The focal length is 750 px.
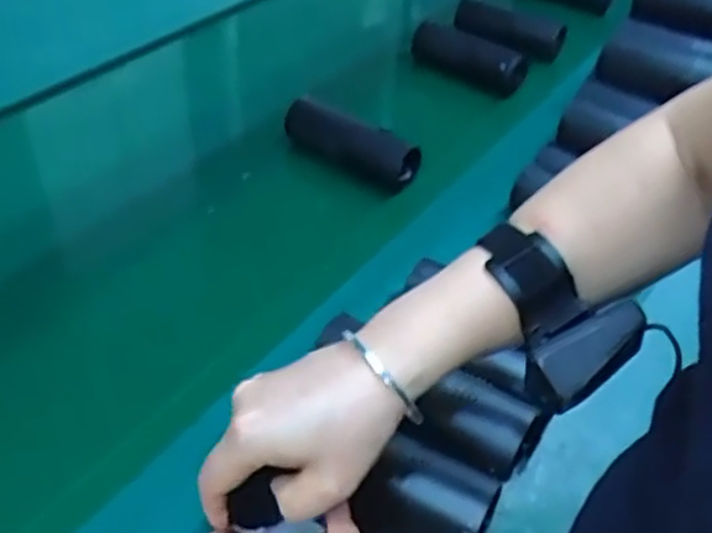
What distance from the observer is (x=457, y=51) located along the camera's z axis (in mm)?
1085

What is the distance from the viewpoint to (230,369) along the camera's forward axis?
0.807 m

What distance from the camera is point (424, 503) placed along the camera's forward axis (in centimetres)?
47.1

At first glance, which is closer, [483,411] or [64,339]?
[483,411]

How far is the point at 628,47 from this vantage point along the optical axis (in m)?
0.878

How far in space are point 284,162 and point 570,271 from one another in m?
0.556

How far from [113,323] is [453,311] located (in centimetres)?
50.5

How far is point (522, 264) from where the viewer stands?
38.6 cm

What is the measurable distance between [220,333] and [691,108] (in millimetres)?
544

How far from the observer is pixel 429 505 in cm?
47.0

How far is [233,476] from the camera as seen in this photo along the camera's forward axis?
1.225 feet

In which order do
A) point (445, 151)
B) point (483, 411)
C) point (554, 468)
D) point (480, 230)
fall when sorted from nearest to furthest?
point (483, 411), point (554, 468), point (480, 230), point (445, 151)

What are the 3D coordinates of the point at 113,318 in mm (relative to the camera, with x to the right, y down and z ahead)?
(-251, 54, 781)

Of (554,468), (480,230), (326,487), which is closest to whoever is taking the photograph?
(326,487)

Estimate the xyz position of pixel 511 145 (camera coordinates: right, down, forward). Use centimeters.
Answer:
(19.6, -15.3, 93.8)

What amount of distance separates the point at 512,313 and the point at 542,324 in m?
0.017

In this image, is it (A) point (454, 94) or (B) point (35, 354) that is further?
(A) point (454, 94)

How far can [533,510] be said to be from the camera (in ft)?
1.863

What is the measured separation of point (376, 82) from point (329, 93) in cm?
11.2

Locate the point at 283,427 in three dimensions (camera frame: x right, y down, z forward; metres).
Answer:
(-0.034, 0.077, 0.360)

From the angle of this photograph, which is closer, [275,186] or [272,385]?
[272,385]

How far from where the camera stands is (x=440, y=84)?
104.3cm

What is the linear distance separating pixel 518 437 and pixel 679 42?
23.10 inches
